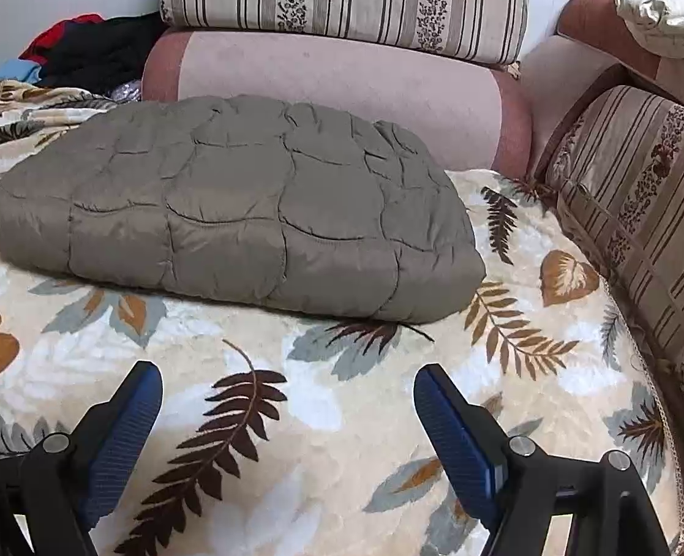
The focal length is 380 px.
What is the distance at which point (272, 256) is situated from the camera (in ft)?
1.00

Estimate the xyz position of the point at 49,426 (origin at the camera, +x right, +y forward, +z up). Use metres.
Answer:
(-0.220, 0.209, -0.120)

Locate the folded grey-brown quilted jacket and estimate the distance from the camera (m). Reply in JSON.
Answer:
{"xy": [244, 210], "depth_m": 0.305}

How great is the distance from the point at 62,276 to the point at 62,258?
2.36 inches

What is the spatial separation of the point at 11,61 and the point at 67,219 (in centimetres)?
90.4

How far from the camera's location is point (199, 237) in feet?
0.95

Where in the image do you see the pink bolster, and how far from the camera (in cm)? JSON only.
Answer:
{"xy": [343, 87], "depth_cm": 61.9}

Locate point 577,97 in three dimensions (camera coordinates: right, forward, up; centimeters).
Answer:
(51.3, 61.4, 36.5)

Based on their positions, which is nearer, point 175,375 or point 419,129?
point 175,375

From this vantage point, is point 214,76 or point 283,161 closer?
point 283,161

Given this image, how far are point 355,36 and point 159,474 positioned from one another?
74.8 centimetres

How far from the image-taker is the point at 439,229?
0.37 meters

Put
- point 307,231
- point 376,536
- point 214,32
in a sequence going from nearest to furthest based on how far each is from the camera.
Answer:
point 376,536, point 307,231, point 214,32

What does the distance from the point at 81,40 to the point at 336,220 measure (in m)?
0.83

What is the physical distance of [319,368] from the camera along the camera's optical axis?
328 mm

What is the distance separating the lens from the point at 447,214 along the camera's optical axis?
392mm

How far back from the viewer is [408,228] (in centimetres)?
35.8

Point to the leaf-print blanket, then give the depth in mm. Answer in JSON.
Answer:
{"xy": [232, 455], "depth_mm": 247}

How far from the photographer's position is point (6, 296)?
0.28m

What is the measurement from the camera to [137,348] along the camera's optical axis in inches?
11.50
